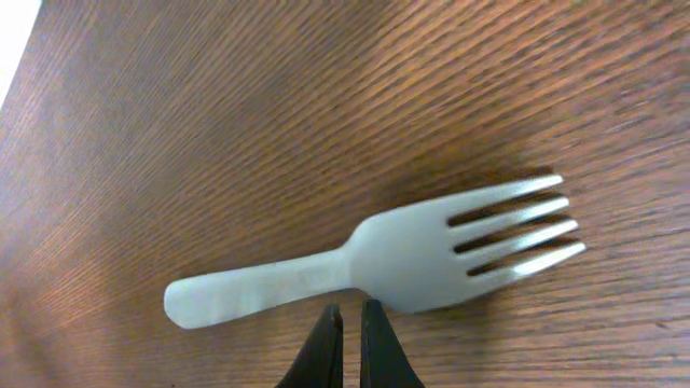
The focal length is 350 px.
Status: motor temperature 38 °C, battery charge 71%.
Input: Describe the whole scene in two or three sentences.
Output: A light-coloured fork rests on a dark wood-grain surface, with its tines pointing to the right. The dark tips of a gripper reach in from the bottom edge of the view. A small bright white area shows in the top left corner.
Input: For the log: distance between the fork at pixel x=376, y=264 and the spot at pixel x=564, y=323?
Output: 4.6 cm
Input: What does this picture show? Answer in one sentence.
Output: A pale, short-handled fork lies on a dark brown wooden surface, with dark gripper tips at the bottom edge.
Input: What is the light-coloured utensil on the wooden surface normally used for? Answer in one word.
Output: Eating
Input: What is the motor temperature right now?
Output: It is 38 °C.
